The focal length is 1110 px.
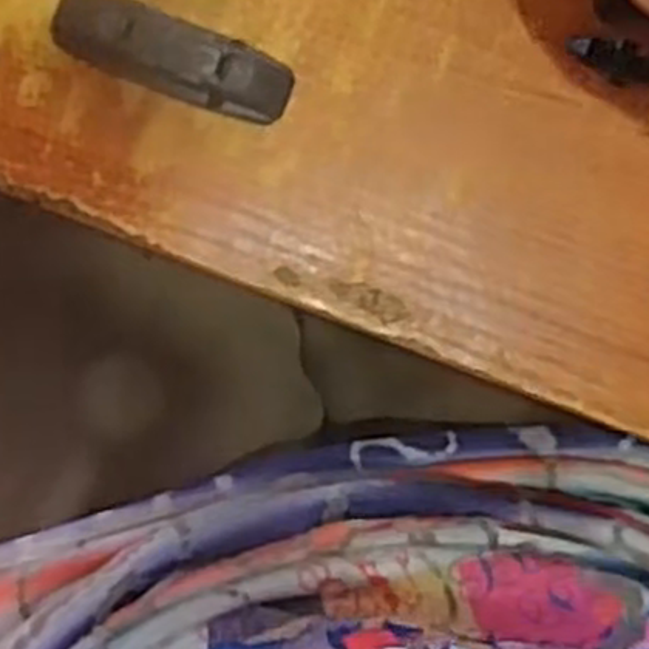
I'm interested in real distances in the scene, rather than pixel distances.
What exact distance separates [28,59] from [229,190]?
7.3 centimetres

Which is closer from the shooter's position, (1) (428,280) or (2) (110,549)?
(1) (428,280)

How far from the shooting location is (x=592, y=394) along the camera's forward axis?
1.189 feet

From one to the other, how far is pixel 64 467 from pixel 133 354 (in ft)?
0.163

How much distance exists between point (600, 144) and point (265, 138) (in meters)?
0.106

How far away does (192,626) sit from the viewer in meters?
0.367

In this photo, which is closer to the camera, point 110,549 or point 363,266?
point 363,266

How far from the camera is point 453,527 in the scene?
0.391 metres

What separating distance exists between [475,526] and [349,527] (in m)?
0.042

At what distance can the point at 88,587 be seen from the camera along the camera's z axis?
39.2 centimetres

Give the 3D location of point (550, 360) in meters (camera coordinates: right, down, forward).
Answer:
(0.070, 0.011, 0.359)

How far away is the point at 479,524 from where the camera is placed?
1.285ft

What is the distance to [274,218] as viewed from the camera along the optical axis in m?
0.342

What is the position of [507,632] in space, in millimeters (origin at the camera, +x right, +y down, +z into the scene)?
(55, 93, 358)

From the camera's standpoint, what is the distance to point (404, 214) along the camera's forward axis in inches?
13.65

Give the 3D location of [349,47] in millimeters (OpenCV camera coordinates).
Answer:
(8, -86, 341)

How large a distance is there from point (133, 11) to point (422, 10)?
0.303 feet

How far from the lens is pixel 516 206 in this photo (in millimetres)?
353

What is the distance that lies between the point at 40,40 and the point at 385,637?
0.201 meters

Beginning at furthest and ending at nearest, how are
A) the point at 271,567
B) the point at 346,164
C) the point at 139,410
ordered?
the point at 139,410
the point at 271,567
the point at 346,164

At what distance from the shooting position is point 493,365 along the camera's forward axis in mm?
357

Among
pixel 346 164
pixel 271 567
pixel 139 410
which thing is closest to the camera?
pixel 346 164
